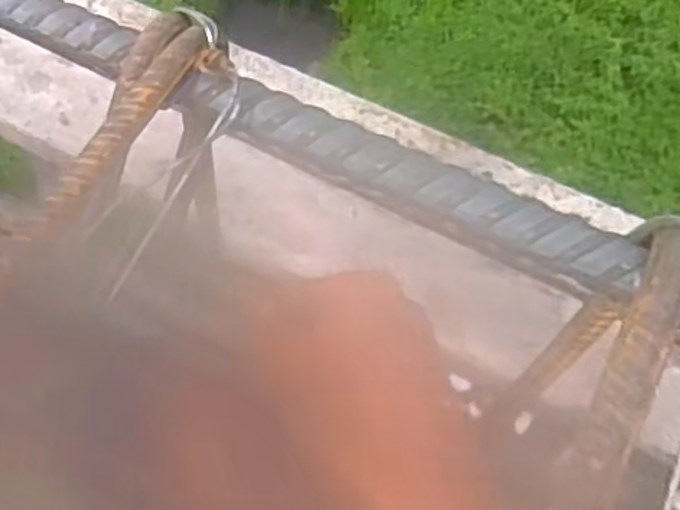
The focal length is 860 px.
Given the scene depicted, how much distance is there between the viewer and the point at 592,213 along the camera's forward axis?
26.85 inches

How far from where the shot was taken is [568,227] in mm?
239

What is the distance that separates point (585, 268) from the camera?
0.770 ft

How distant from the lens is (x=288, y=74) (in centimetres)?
70.1

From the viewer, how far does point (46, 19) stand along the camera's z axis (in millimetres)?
253

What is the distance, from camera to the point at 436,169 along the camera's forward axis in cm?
24.3

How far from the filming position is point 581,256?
0.774 ft

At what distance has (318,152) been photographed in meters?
0.244

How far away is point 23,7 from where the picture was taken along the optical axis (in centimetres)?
25.4
